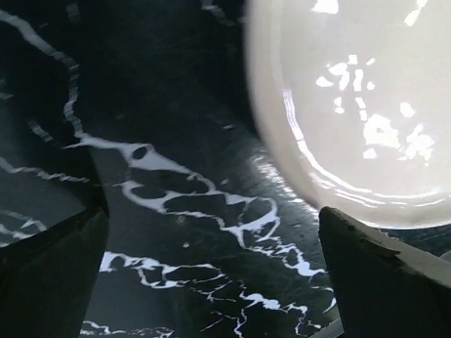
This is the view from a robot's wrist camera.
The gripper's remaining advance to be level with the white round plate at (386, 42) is 3 cm.
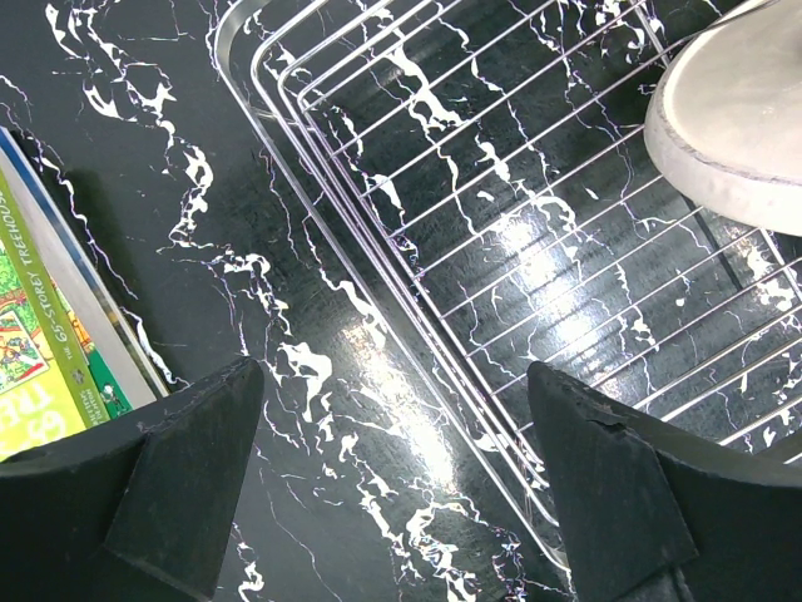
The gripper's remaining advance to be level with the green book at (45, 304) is 10 cm.
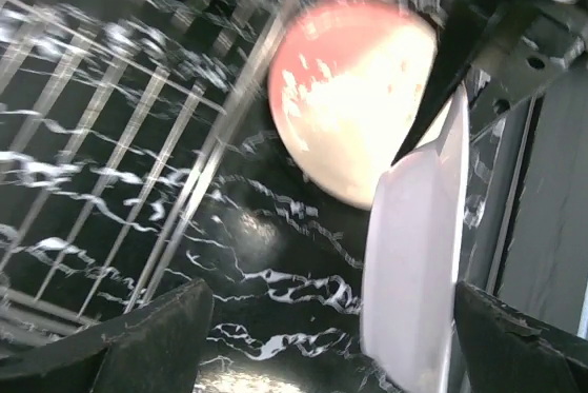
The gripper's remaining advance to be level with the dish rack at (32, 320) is 7 cm.
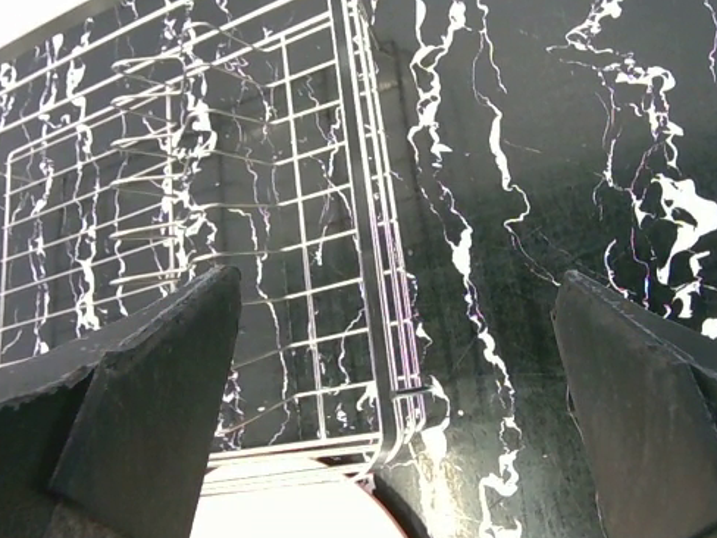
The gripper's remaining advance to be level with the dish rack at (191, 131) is 27 cm.
